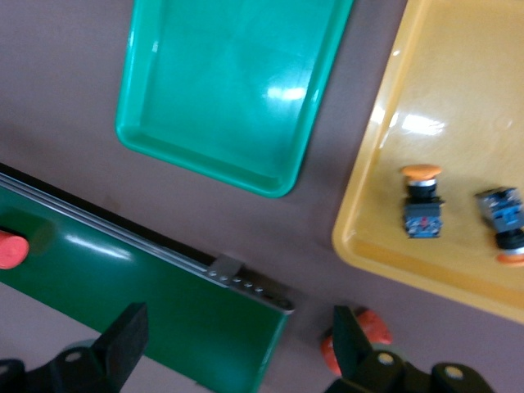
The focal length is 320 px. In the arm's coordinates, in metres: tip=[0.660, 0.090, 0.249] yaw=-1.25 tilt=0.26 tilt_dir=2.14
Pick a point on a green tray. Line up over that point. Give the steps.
Green tray: pixel (224, 79)
Going straight down, the gripper lands at: (302, 210)
Gap right in the picture: about -0.099 m
Gap up in the picture: about 0.163 m
Picture right, in the arm's axes = (cos(yaw), sin(yaw)) = (cos(-1.25), sin(-1.25)) = (0.315, -0.949)
Picture up, in the arm's axes = (-sin(yaw), cos(yaw)) = (0.949, 0.315)
Move = gap right * picture right + gap up * picture up = -0.099 * (0.315, -0.949) + 0.163 * (0.949, 0.315) = (0.124, 0.145) m
New position = tip + move = (0.660, 0.090) + (0.124, 0.145) = (0.784, 0.235) m
Distance to move = sqrt(0.124^2 + 0.145^2) = 0.191 m
Lined up before the move (within 0.02 m)? 0.191 >= 0.02, so no
